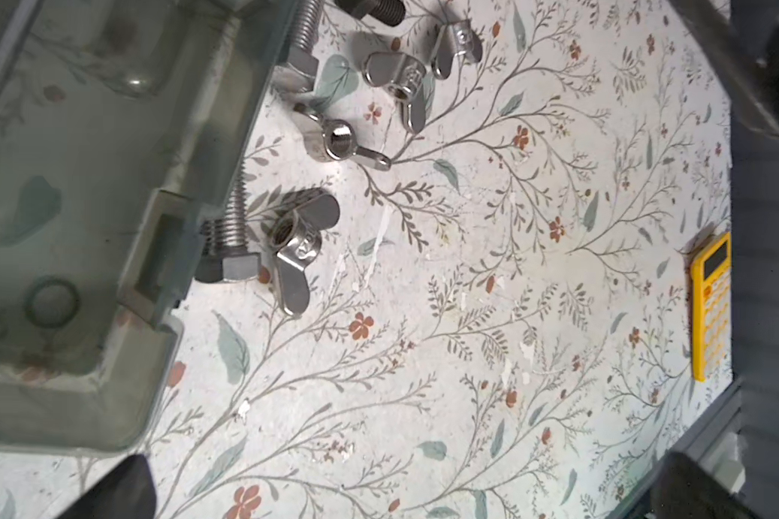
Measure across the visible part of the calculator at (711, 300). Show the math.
Real size ~ 14.1 cm
Opposite edges: (711, 241), (711, 371)
Apparent size = 371 - 241 = 130 px
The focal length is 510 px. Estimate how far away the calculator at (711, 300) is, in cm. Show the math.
Depth = focal length * real size / apparent size = 510 * 14.1 / 130 = 55.3 cm
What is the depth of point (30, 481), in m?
0.171
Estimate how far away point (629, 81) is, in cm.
43.8
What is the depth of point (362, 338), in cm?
26.1
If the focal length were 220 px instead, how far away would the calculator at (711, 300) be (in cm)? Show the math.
Depth = focal length * real size / apparent size = 220 * 14.1 / 130 = 23.9 cm
